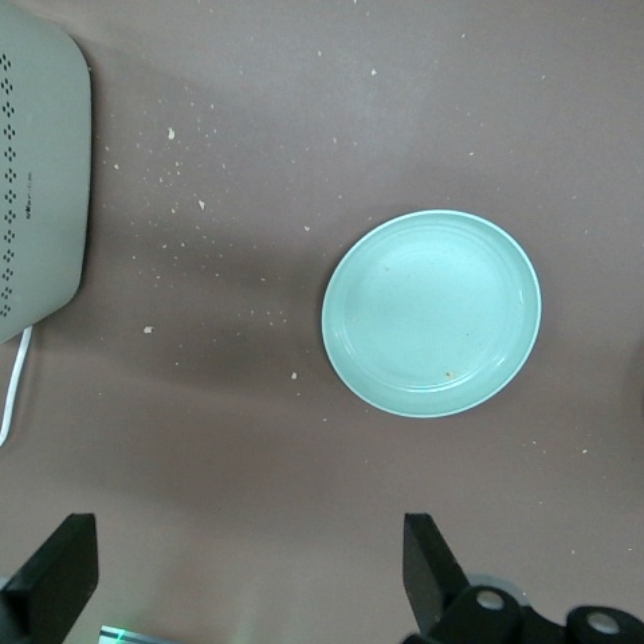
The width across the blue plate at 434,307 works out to 0.197 meters.
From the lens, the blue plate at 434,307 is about 0.490 meters away.
